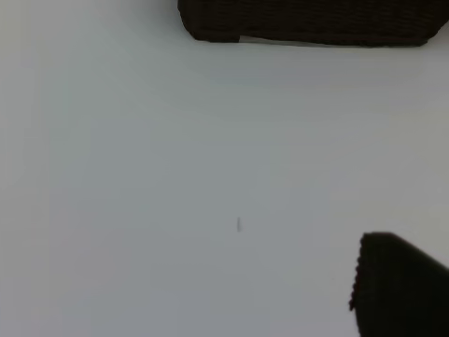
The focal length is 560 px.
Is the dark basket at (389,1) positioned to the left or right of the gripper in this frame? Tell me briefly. Right.
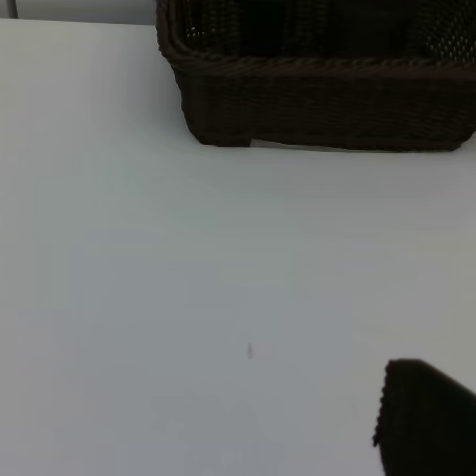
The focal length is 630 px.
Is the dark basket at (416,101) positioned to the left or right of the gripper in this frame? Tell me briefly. Right.
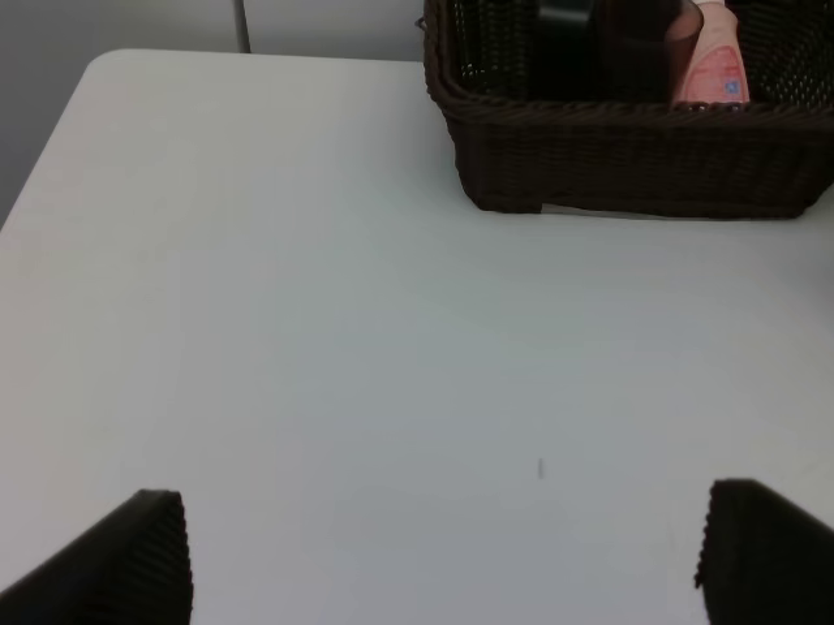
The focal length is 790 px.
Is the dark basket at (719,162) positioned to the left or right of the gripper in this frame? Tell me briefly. Right.
